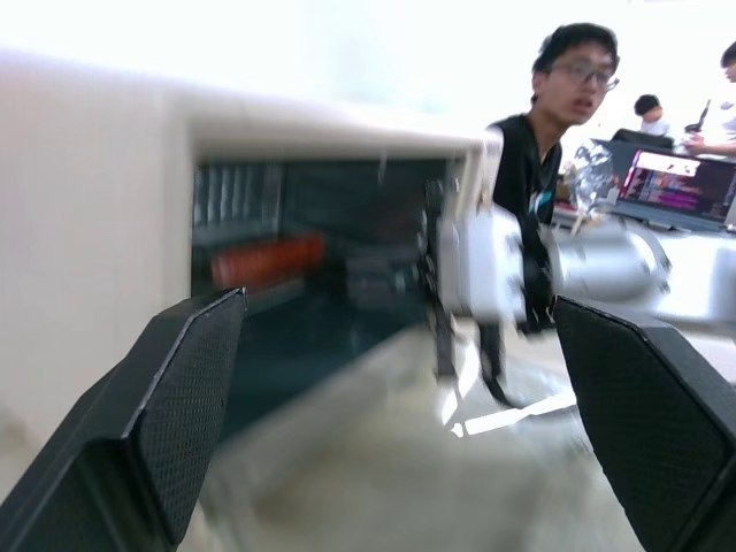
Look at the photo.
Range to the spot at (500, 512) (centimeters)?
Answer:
26.0 cm
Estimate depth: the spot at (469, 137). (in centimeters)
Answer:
30.6 cm
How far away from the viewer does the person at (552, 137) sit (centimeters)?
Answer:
101.0 cm
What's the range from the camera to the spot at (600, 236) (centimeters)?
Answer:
24.6 cm
